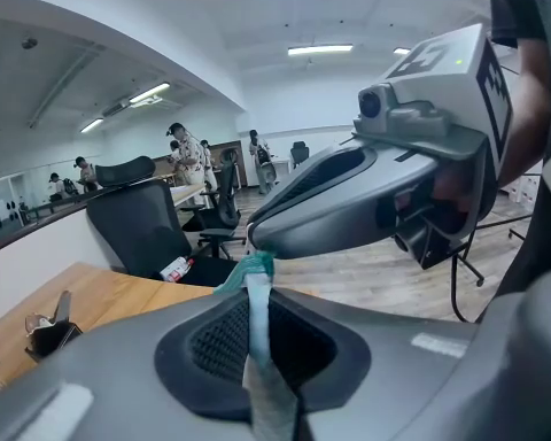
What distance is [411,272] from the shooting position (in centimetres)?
135.9

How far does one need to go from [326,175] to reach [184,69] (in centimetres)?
231.7

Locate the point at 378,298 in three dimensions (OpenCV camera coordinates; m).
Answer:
(0.798, 0.610, 1.216)

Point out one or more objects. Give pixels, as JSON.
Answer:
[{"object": "pale teal fabric", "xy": [263, 363]}]

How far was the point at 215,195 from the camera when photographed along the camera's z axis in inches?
79.02

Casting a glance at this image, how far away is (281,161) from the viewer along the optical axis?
4.132 metres

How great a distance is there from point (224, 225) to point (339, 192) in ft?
5.561

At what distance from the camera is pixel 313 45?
2.244m

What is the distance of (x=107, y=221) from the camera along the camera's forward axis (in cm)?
63.2

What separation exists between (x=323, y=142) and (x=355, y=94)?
148.5 cm

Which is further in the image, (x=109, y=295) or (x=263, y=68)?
(x=263, y=68)

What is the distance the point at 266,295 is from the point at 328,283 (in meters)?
1.504

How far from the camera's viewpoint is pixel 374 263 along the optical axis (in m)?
1.567

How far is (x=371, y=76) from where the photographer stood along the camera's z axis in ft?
10.482

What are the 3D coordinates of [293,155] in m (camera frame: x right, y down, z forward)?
(0.468, -1.636, 4.184)

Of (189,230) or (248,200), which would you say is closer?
(189,230)

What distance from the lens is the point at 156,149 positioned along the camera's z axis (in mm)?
4051

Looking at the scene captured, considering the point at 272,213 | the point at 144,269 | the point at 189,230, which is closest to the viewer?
the point at 272,213
